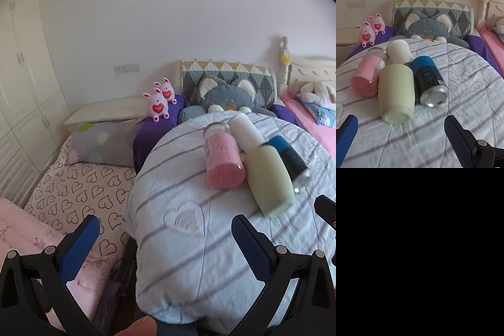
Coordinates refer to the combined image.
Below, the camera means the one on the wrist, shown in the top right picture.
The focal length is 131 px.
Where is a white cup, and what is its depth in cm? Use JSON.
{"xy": [399, 51], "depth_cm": 34.8}
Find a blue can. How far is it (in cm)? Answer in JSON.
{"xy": [430, 84], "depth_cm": 25.1}
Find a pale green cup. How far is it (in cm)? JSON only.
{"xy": [396, 91], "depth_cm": 23.5}
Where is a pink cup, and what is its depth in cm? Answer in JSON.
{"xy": [367, 77], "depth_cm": 27.3}
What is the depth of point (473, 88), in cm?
30.3
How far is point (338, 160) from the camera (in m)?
0.074
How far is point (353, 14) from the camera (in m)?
1.334
